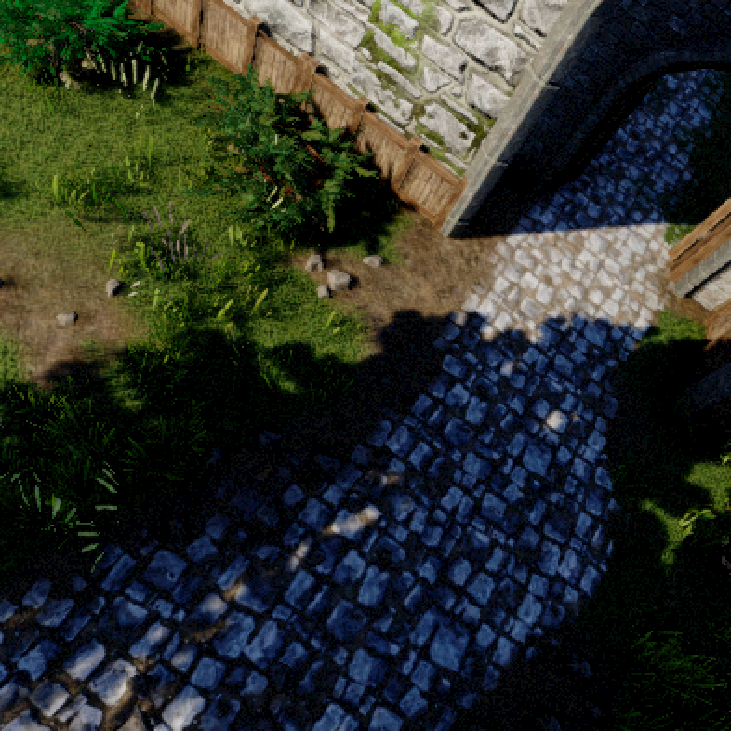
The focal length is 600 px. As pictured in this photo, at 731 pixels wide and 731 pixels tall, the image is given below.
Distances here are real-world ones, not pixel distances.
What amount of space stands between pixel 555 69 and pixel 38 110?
6.90 meters

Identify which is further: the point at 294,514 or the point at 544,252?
the point at 544,252

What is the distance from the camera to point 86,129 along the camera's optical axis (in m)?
8.60

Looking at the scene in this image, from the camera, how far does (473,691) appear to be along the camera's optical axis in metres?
6.68

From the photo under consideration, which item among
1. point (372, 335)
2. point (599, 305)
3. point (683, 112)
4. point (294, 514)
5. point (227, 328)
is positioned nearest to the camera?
point (294, 514)

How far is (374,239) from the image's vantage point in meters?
9.22

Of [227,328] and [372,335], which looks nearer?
[227,328]

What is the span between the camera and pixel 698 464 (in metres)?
9.06

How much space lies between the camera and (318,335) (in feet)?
26.8

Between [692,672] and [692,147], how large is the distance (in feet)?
36.8

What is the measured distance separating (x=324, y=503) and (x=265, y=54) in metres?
6.87

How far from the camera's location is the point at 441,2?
730cm

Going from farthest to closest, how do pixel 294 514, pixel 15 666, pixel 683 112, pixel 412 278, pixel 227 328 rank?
pixel 683 112 > pixel 412 278 > pixel 227 328 > pixel 294 514 > pixel 15 666

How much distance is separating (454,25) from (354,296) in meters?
3.83

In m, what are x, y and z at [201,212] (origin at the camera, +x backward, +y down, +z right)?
(-8.52, -2.15, -2.21)

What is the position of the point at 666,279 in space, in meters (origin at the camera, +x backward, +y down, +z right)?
(-10.91, -1.68, 5.91)

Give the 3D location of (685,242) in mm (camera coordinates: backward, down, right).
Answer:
(-10816, -2403, 6257)

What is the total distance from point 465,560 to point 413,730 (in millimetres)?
1849

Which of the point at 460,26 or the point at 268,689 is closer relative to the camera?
the point at 268,689

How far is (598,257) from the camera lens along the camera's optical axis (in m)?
10.6

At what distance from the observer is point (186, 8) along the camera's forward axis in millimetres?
9531

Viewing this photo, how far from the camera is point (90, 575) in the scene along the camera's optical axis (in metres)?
6.25

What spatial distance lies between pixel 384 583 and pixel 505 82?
21.2ft
